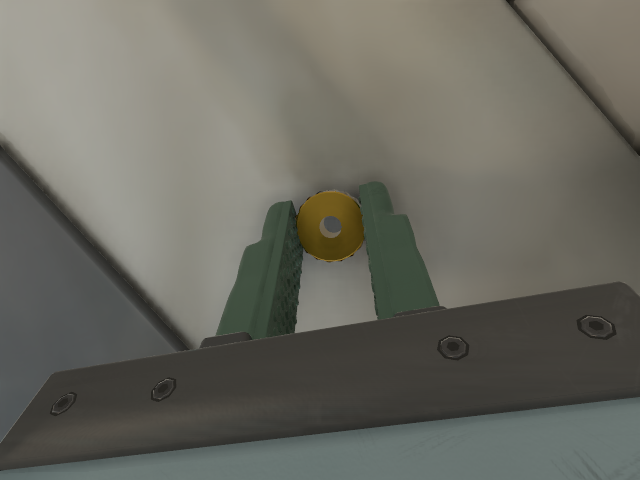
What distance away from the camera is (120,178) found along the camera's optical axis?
0.594 ft

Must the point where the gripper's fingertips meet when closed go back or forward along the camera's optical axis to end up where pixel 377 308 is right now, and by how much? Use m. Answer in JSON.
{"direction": "back", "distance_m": 0.064}

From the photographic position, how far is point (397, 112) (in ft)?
0.524

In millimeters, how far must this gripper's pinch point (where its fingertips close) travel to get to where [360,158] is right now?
32

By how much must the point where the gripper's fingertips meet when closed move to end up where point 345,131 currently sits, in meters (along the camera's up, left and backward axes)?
(0.038, -0.007, -0.012)

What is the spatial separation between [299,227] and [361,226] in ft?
0.081

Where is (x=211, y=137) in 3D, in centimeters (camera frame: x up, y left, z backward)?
(4.8, 5.1, -17.2)

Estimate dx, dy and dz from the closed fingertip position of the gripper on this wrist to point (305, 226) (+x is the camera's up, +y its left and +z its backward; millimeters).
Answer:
(-6, 10, 8)

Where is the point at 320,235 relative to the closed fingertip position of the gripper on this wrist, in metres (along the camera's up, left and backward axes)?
(-0.010, 0.004, 0.008)

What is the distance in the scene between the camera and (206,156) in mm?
174

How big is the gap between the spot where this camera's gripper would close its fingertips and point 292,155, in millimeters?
36

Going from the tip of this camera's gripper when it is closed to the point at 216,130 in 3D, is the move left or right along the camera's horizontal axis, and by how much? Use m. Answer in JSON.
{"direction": "left", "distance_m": 0.053}

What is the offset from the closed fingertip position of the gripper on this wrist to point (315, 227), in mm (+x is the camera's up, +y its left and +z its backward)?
(-6, 6, 8)

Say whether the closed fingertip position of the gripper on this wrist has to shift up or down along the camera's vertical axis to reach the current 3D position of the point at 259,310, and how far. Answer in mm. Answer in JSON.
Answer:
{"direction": "down", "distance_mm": 30}

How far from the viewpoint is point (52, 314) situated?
189 mm

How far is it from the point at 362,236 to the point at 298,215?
0.027 metres

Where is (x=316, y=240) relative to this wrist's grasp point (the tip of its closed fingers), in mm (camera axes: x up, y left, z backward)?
(-12, 6, 7)

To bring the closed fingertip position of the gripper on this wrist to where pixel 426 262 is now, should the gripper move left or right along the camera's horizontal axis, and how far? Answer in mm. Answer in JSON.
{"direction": "right", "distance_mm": 45}

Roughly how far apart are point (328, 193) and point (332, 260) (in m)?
0.027

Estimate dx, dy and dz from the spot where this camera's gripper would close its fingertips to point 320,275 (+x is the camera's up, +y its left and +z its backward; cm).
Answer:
(-2.9, 0.4, -2.3)
